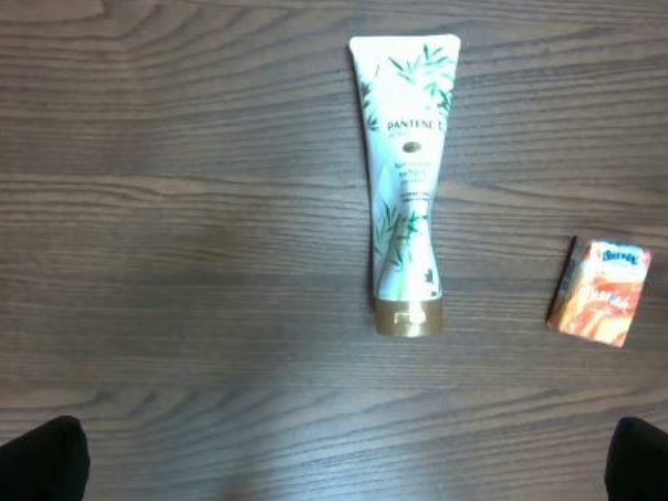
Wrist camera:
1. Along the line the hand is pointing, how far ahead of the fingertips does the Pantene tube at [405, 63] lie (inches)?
11.9
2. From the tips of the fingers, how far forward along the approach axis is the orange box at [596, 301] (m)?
0.247
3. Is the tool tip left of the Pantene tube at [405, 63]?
yes
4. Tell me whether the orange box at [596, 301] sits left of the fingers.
no
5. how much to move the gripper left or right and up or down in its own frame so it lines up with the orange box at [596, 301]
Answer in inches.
right 7.6, down 4.3
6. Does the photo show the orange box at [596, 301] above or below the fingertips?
above
